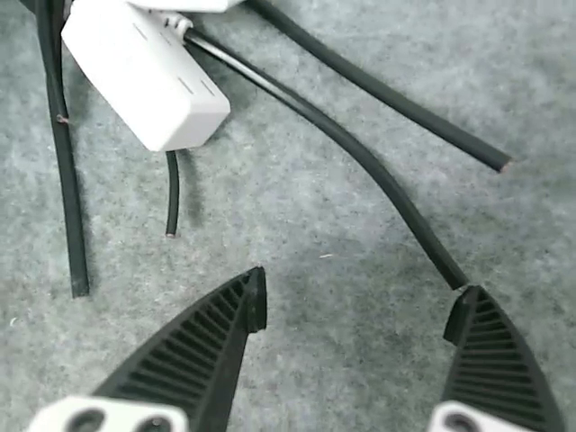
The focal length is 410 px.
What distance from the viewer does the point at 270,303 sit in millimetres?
144

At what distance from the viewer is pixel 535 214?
13.4 centimetres

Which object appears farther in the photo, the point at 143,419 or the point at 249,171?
the point at 249,171

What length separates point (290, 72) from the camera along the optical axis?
15.1 cm

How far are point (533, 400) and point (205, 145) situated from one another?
125 mm

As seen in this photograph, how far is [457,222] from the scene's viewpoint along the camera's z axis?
13.7 cm

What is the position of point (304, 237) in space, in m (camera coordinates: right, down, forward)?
(0.007, 0.009, 0.144)

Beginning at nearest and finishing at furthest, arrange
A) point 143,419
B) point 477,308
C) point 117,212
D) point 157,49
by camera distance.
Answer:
point 143,419 < point 477,308 < point 157,49 < point 117,212

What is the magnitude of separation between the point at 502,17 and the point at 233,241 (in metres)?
0.122

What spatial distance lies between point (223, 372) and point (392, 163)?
0.089 metres

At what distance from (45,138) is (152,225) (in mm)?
57

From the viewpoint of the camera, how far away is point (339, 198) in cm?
14.4

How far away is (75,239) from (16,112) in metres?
0.059

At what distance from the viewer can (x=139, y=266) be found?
0.498 ft

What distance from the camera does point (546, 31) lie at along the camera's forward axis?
0.138m

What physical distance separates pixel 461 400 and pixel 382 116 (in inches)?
3.73

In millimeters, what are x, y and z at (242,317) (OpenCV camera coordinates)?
(-11, 29, 111)

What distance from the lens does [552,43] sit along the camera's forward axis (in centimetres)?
13.8

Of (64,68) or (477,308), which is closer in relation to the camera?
(477,308)

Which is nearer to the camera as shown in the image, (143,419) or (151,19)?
(143,419)

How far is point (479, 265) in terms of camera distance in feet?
0.442

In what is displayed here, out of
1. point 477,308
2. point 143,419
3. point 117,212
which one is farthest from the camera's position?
point 117,212

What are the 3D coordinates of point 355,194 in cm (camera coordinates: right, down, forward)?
(2.5, -0.6, 14.3)
